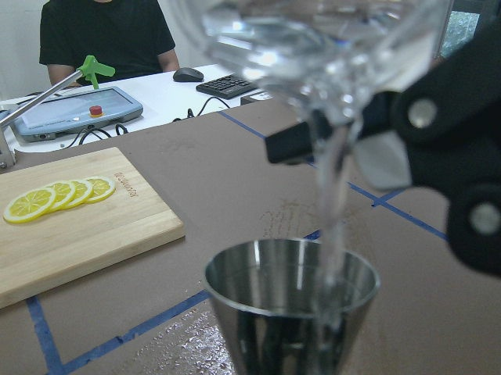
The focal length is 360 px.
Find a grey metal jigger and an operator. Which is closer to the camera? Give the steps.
Grey metal jigger: pixel (290, 300), depth ≈ 20.8 cm
Operator: pixel (110, 32), depth ≈ 140.6 cm
Comparison: 20.8 < 140.6
Closer to the camera: grey metal jigger
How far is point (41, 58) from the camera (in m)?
1.40
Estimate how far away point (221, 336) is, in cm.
30.3
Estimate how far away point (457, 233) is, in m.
0.07
